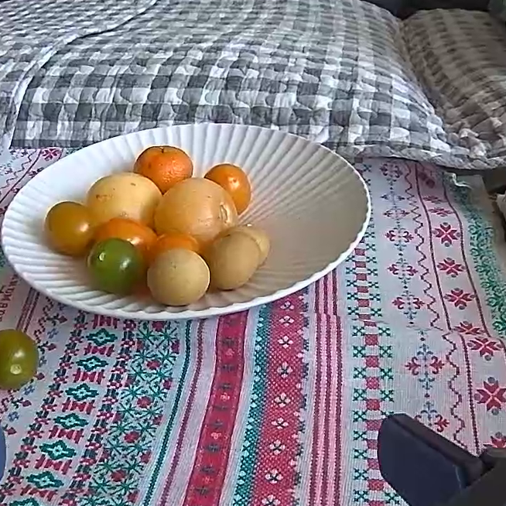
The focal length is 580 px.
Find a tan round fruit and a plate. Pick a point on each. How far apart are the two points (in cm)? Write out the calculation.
Tan round fruit: pixel (180, 272), depth ~ 25.3 cm
Plate: pixel (309, 199), depth ~ 34.5 cm
Offset across the image ~ 9.0 cm
Depth offset = 34.5 - 25.3 = 9.2 cm
Total distance = sqrt(offset across the image**2 + depth offset**2) = sqrt(9.0**2 + 9.2**2) = 12.9 cm
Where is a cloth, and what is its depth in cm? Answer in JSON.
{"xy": [210, 446], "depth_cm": 23.8}
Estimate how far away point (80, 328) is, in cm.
30.4
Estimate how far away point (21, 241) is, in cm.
31.4
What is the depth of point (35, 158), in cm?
47.0
